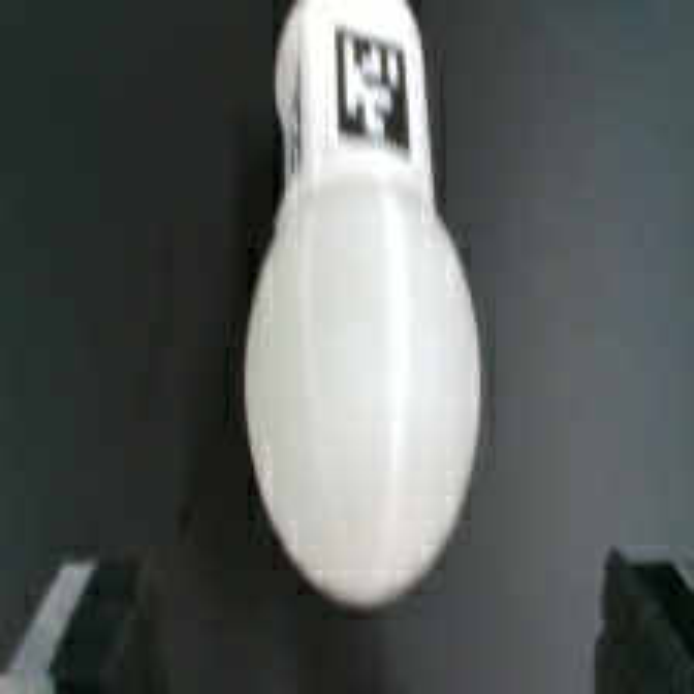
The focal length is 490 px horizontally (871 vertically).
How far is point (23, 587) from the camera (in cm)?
14.1
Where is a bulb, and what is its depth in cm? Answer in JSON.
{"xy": [364, 354], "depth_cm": 10.2}
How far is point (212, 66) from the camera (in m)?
0.175
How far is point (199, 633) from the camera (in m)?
0.141
